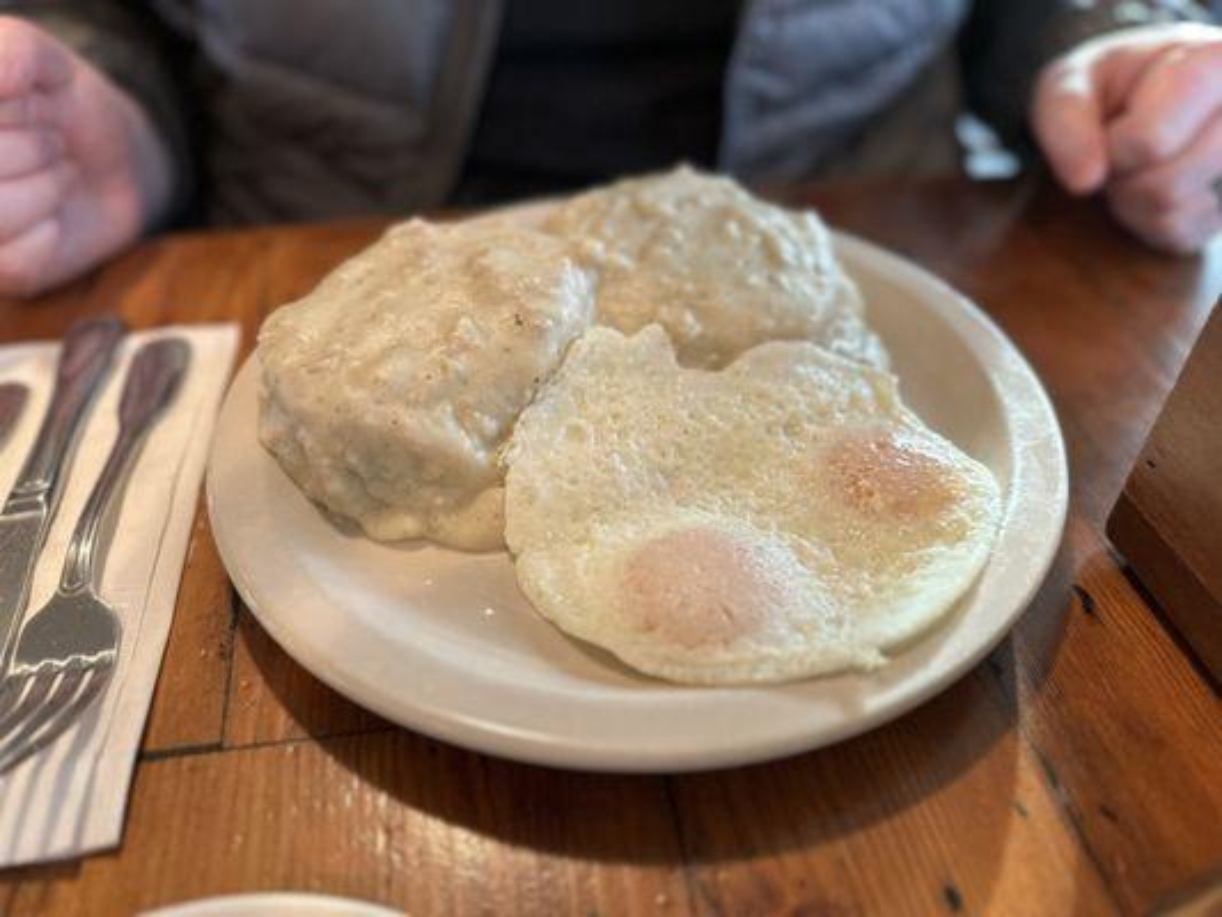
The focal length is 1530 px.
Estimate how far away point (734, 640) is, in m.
0.44
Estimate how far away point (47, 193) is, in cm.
63.7
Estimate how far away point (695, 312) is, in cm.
54.9
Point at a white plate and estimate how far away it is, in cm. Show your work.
Pixel: (574, 691)
Edge pixels: (292, 649), (1062, 498)
Size in pixels = √((1062 - 292)² + (649 - 498)²) = 785 px
Physical size ≈ 23.5 cm
Depth = focal length × physical size / size in pixels = 1530 × 23.5 / 785 = 45.8 cm
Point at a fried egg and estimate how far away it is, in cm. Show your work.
Pixel: (739, 510)
Edge pixels: (510, 482), (991, 542)
Size in pixels = √((991 - 510)² + (542 - 482)²) = 485 px
Physical size ≈ 15.1 cm
Depth = focal length × physical size / size in pixels = 1530 × 15.1 / 485 = 47.6 cm
